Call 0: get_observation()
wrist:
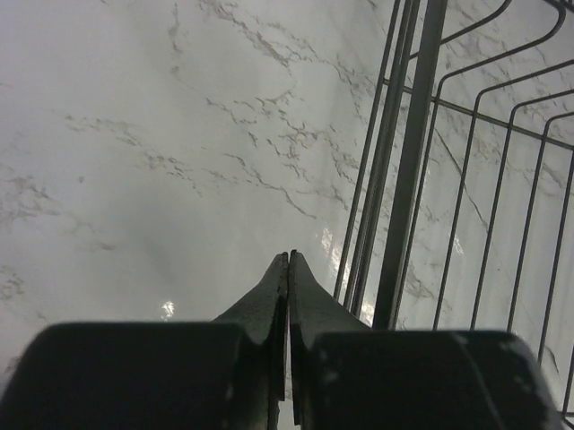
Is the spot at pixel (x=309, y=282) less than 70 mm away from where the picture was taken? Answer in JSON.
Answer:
{"result": false}
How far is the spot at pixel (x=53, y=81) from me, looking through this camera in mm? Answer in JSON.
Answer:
{"result_mm": 189}
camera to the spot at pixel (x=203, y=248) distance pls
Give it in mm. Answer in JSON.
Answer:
{"result_mm": 210}
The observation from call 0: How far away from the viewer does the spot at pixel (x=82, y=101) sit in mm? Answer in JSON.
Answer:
{"result_mm": 192}
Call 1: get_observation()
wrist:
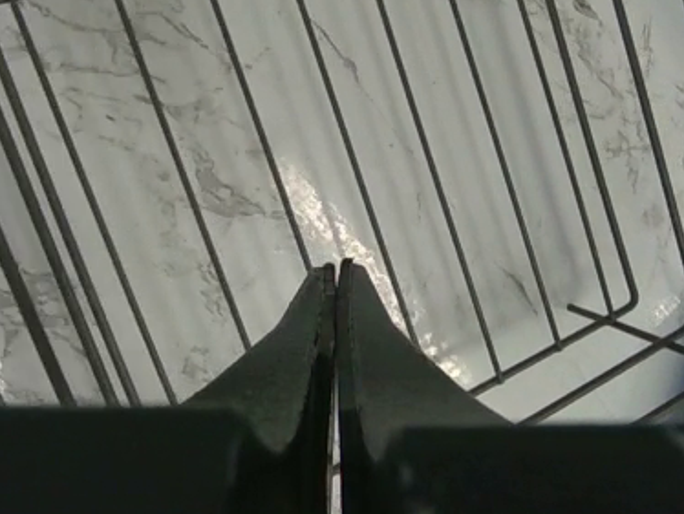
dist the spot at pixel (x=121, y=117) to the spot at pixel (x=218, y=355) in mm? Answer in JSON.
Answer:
{"result_mm": 95}
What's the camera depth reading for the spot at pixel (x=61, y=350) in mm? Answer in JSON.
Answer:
{"result_mm": 253}
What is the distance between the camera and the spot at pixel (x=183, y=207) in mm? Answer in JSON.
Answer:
{"result_mm": 263}
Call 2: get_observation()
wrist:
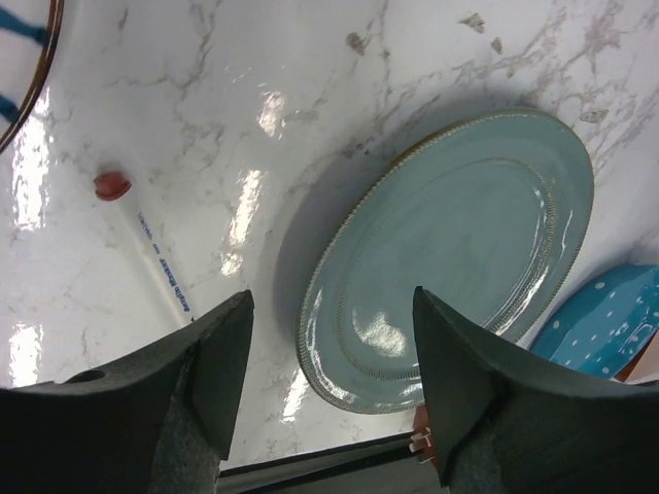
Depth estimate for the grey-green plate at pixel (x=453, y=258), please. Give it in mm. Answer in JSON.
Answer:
{"result_mm": 269}
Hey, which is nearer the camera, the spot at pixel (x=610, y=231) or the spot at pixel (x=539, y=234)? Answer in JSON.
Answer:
{"result": "spot at pixel (x=539, y=234)"}
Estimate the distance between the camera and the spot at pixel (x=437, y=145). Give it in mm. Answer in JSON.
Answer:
{"result_mm": 187}
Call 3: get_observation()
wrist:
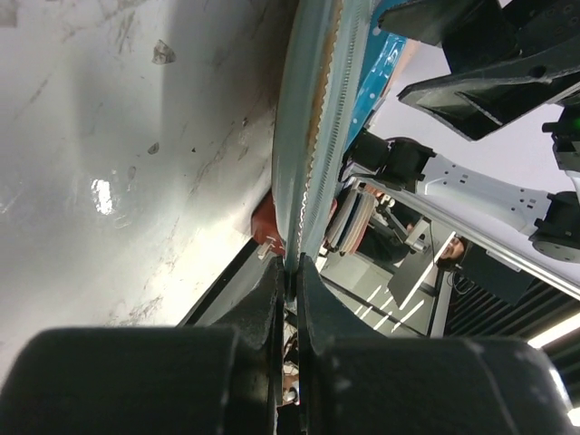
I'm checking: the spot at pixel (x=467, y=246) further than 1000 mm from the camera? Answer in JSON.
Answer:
{"result": true}
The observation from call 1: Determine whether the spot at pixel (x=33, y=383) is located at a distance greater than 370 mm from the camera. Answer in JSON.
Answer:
{"result": false}
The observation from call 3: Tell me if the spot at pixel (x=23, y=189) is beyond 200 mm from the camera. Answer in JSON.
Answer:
{"result": false}
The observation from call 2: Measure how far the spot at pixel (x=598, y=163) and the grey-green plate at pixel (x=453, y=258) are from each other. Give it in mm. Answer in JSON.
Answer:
{"result_mm": 131}
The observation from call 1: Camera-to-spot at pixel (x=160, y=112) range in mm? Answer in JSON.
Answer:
{"result_mm": 255}
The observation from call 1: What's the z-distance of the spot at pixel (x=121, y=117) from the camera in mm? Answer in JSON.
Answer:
{"result_mm": 251}
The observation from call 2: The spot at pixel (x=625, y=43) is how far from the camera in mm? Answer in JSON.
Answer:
{"result_mm": 238}
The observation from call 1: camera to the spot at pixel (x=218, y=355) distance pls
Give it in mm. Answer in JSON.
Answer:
{"result_mm": 274}
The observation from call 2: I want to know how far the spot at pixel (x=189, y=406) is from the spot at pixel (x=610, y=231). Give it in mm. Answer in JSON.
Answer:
{"result_mm": 376}
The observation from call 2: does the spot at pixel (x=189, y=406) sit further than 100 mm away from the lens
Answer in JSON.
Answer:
{"result": false}
